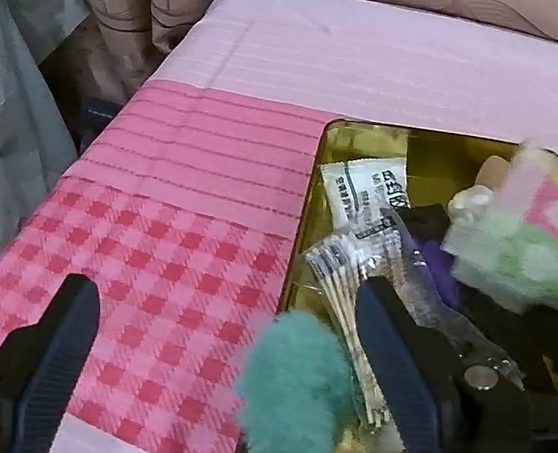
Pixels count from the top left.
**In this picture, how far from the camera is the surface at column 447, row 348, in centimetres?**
The surface at column 447, row 348 sits about 9.0 centimetres away.

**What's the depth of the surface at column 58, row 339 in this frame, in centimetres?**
It's 8.8 centimetres away.

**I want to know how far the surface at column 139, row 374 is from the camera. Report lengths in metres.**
About 0.255 metres.

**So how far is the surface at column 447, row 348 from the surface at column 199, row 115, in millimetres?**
It comes to 335 millimetres.

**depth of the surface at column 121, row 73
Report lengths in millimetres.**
Looks like 628 millimetres.

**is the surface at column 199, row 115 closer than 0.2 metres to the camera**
No

